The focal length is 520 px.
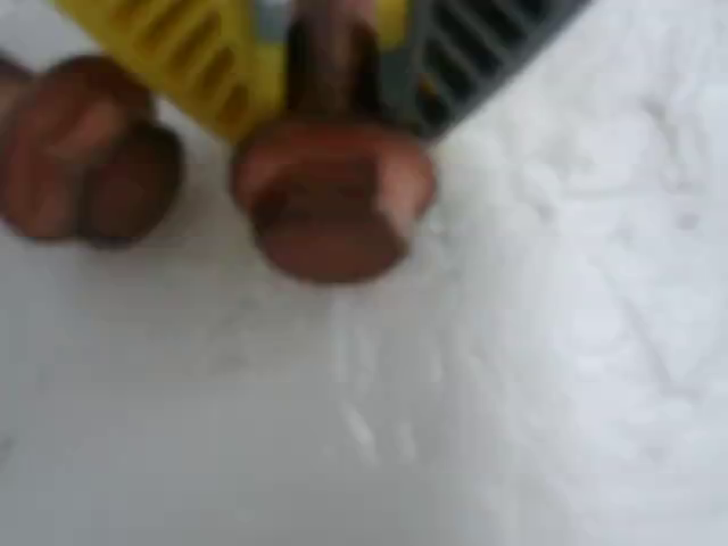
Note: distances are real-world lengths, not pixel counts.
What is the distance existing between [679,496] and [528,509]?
38 mm

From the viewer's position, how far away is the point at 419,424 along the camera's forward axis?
0.123 meters

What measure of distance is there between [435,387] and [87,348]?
8.7 centimetres

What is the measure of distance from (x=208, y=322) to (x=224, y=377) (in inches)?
0.56

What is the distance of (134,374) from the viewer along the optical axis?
13.0cm

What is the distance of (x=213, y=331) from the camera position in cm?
12.9

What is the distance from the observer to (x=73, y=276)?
131mm

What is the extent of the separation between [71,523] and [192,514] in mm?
33

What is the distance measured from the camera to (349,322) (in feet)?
0.414

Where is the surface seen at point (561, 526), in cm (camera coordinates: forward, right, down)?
(12.9, 5.2, 6.4)

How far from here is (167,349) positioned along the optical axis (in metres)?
0.130

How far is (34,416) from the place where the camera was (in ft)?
0.434

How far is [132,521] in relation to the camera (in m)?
0.134

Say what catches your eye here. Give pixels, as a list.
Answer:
- copper bolt (332, 211)

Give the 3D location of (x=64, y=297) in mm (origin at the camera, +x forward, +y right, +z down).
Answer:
(131, -73, 8)
